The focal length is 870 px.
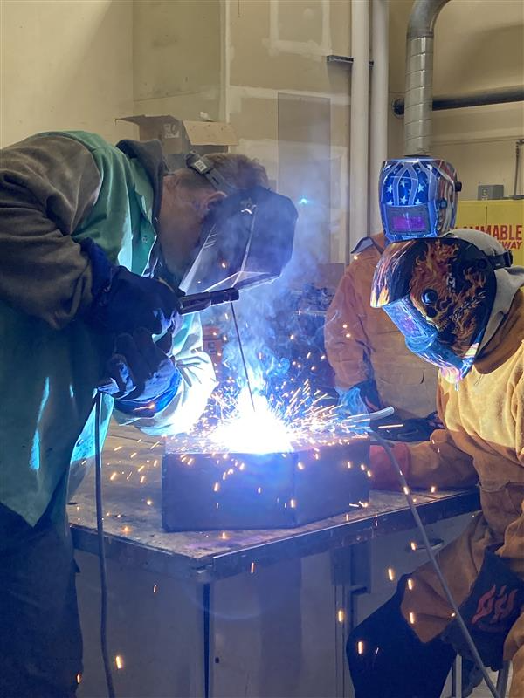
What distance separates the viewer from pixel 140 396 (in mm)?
1860

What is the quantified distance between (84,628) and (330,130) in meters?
4.34

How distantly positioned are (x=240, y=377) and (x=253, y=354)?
1161 millimetres

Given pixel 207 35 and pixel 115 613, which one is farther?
pixel 207 35

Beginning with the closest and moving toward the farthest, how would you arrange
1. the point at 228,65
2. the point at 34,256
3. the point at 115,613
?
the point at 34,256 → the point at 115,613 → the point at 228,65

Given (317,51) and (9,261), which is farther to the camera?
(317,51)

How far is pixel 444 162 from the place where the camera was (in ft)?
10.1

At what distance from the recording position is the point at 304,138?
564 cm

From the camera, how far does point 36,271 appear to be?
1579mm

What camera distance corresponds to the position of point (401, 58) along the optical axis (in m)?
6.47

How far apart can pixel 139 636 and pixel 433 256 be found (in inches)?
45.3

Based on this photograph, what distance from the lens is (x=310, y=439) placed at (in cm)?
208

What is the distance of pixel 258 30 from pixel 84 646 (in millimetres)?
4192

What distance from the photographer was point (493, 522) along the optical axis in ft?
7.25

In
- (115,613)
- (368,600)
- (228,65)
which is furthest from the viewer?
(228,65)

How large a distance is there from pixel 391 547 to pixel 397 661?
311 millimetres

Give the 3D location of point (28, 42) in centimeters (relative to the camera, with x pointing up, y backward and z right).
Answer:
(174, -493, -132)

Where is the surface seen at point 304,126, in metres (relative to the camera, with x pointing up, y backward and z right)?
(1.44, -5.64, 0.27)

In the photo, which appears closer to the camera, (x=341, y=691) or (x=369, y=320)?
(x=341, y=691)

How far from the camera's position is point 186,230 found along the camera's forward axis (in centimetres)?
197

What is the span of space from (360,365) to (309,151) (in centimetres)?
245

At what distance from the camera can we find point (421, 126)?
5820mm

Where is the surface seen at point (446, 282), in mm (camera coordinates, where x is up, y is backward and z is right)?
(158, -2062, 437)
